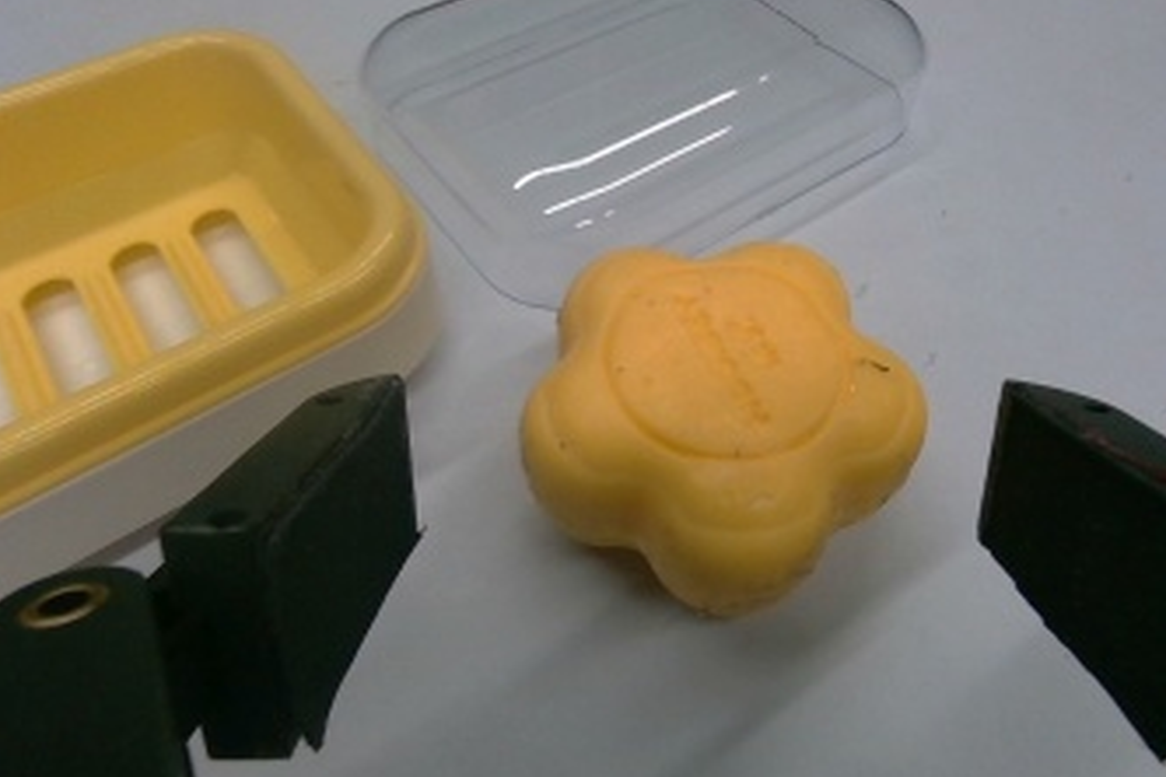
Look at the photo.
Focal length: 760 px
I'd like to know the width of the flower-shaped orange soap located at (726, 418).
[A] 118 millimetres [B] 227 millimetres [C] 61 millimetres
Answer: C
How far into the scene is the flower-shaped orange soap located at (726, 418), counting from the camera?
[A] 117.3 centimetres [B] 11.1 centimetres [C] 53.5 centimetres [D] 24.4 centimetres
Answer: B
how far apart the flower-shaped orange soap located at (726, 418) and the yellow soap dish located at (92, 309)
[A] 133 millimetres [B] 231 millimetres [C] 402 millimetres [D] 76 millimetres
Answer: A
